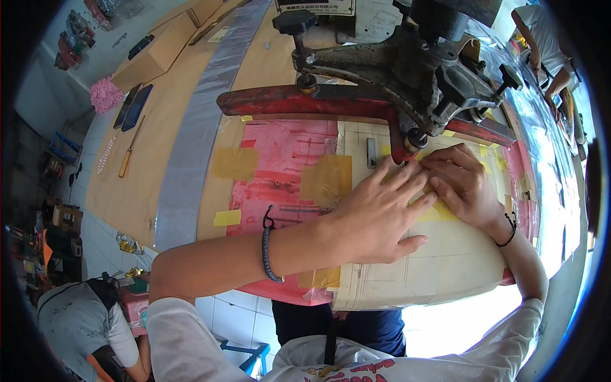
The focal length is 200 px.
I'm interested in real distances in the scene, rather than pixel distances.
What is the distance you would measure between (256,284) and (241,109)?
0.23 meters

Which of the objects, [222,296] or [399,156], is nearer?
[399,156]

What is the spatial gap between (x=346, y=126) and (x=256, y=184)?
154mm

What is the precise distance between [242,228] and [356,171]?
0.17 meters

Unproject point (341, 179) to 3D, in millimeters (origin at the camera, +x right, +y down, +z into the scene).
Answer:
(52, -11, 248)

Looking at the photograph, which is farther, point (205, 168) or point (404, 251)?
point (205, 168)

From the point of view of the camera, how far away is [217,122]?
304 mm

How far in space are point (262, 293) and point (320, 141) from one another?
0.727 ft

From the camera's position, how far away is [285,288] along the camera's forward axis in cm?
22.0

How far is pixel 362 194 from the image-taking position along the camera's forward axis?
0.21 meters

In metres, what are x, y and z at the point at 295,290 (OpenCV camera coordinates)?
(-0.007, 0.126, 0.217)

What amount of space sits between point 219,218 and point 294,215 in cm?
10.7

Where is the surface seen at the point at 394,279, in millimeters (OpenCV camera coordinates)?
(117, 115, 206)

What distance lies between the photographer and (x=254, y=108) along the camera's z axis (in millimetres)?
241

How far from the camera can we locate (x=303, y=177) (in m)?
0.26

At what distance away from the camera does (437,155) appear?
0.723 ft

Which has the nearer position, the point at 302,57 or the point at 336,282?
the point at 302,57

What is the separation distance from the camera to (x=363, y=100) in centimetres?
20.3

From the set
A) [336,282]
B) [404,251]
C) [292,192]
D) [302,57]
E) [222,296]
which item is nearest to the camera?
[302,57]

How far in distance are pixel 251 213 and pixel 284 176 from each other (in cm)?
6.7

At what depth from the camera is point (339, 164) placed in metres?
0.26

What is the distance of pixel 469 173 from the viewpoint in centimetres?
17.8

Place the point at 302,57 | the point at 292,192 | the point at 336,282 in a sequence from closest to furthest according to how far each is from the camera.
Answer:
the point at 302,57
the point at 336,282
the point at 292,192
